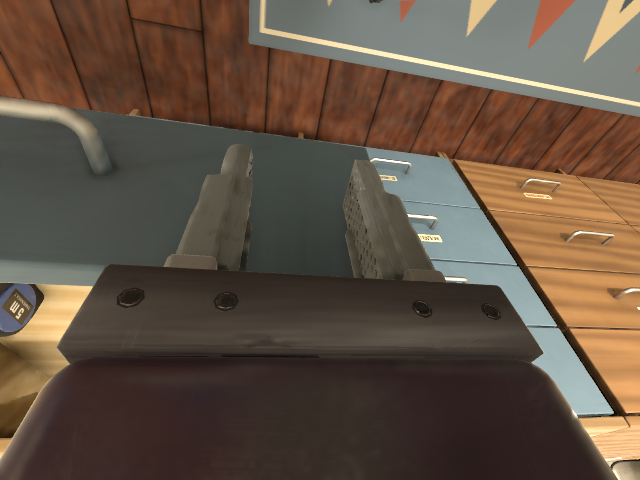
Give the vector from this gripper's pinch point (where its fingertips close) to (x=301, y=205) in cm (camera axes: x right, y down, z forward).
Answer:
(-0.3, 0.9, 4.5)

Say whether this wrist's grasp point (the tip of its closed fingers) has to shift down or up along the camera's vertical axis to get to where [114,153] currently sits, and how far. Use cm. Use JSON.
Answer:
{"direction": "up", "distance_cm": 2.6}

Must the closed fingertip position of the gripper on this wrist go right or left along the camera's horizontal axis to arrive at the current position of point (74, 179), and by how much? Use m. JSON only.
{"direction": "left", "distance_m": 0.134}

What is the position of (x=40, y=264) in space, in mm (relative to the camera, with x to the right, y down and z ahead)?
(-127, 11, 135)

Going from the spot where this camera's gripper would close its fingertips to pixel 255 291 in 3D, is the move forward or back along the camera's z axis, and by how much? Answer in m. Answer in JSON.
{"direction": "back", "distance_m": 0.086}

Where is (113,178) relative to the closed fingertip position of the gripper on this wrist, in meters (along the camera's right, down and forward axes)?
(-0.116, -0.006, 0.030)

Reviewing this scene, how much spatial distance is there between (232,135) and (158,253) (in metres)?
0.13

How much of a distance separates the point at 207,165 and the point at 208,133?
4.4cm

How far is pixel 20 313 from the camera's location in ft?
1.09

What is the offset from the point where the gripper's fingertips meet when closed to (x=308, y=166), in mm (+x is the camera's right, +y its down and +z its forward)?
(1, -25, 78)

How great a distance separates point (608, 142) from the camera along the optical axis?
3.533 feet

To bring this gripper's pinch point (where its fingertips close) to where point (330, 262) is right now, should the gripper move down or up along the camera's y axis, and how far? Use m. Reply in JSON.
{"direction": "down", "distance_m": 0.044}

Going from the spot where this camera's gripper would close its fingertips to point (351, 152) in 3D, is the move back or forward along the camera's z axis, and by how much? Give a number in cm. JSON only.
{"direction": "forward", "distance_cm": 10.5}

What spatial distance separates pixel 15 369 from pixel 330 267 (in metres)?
0.63

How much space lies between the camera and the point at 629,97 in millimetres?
955

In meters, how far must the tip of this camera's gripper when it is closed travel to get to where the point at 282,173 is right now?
0.07

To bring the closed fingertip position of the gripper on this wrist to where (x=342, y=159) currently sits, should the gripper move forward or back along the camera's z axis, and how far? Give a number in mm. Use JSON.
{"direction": "forward", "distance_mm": 94}

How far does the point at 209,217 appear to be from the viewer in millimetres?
93

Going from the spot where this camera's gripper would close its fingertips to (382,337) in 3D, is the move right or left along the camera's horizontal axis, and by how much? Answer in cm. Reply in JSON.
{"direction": "right", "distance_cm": 2.2}

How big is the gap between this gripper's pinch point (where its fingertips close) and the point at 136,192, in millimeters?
102
